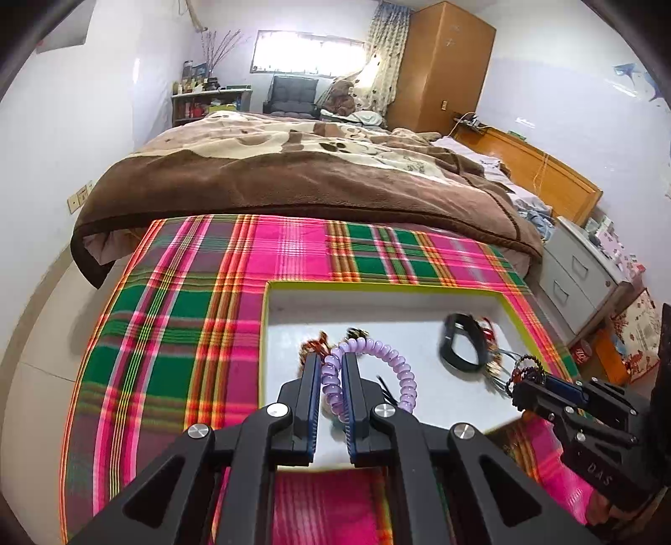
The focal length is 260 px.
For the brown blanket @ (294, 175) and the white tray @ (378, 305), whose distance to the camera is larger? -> brown blanket
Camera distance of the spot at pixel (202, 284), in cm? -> 24.4
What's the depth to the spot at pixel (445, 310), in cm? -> 26.9
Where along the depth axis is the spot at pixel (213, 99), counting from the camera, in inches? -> 69.0
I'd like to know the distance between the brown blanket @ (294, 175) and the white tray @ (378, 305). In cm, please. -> 52.9
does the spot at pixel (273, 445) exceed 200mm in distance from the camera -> no
